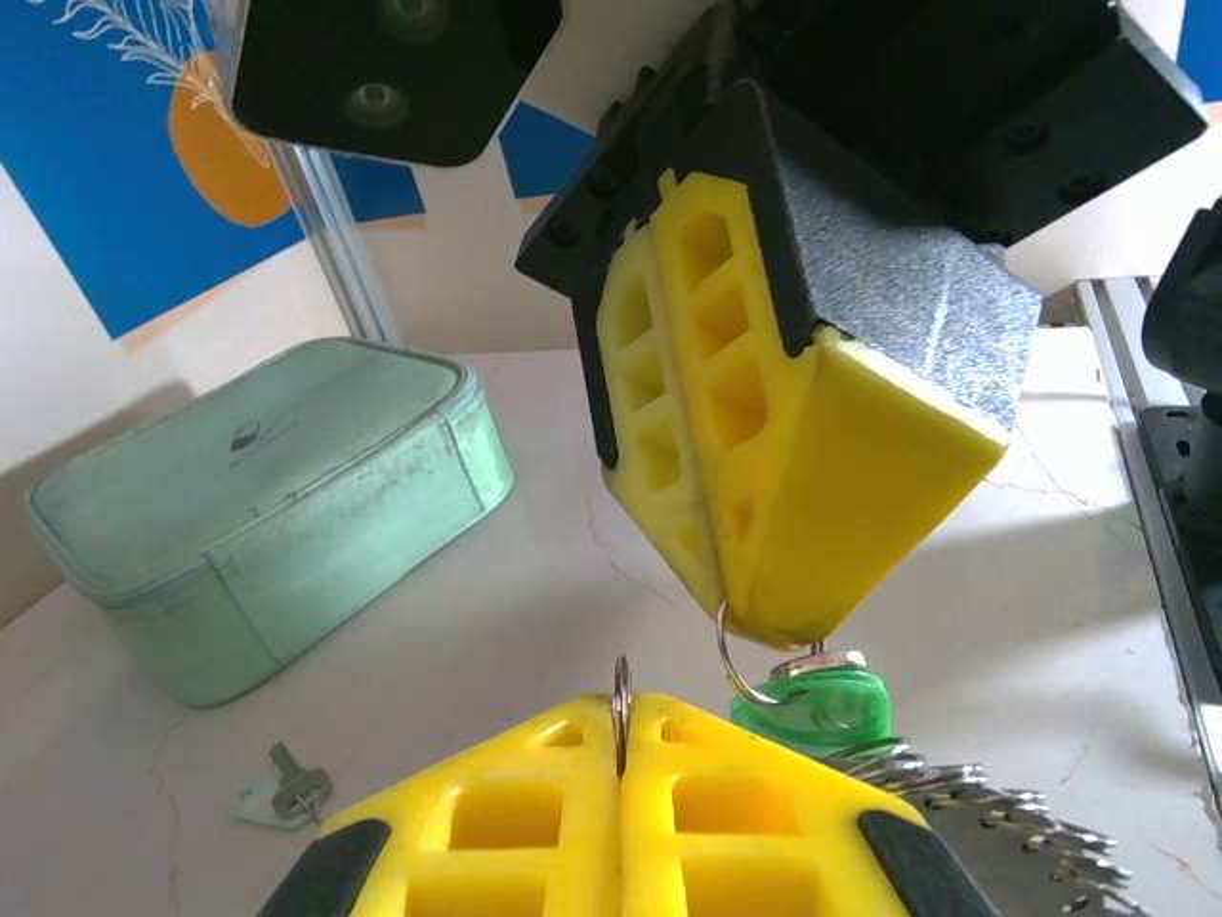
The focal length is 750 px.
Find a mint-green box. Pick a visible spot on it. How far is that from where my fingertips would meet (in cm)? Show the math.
Where the fingertips would meet: at (624, 737), depth ≈ 9.4 cm
Mint-green box: at (268, 516), depth ≈ 40.3 cm
Ahead = object depth − fingertip depth = 40.3 − 9.4 = 30.9 cm
Right of the fingertips ≈ -18.7 cm
Down from the fingertips ≈ -0.3 cm
Straight-line distance = √(ahead² + right² + down²) = √(30.9² + (-18.7)² + (-0.3)²) = 36.1 cm
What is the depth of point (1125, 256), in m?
0.587
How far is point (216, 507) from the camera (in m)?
0.422
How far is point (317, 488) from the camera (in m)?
0.421
